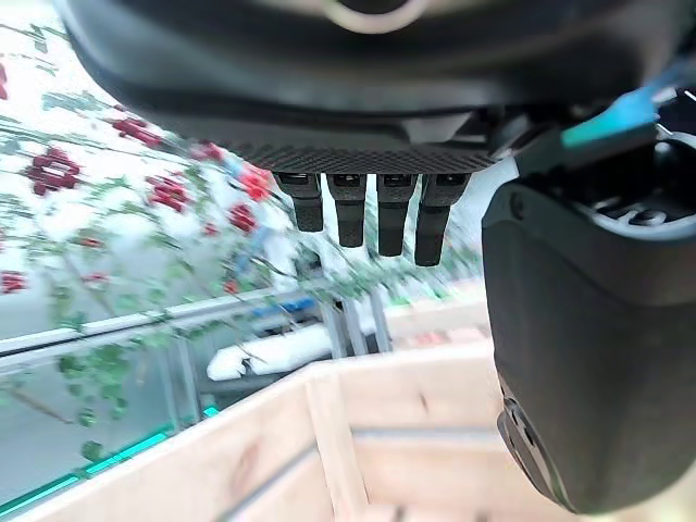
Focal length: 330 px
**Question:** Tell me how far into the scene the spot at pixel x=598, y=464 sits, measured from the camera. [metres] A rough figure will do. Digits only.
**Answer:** 0.07

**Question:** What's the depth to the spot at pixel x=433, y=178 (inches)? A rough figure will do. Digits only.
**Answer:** 4

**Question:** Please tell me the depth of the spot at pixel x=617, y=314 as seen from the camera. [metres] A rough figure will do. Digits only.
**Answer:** 0.05

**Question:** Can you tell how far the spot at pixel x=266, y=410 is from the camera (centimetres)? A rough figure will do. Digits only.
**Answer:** 27

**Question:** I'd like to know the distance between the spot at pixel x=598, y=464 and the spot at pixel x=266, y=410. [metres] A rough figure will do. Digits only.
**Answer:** 0.25

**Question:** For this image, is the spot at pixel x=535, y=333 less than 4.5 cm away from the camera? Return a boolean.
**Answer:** False

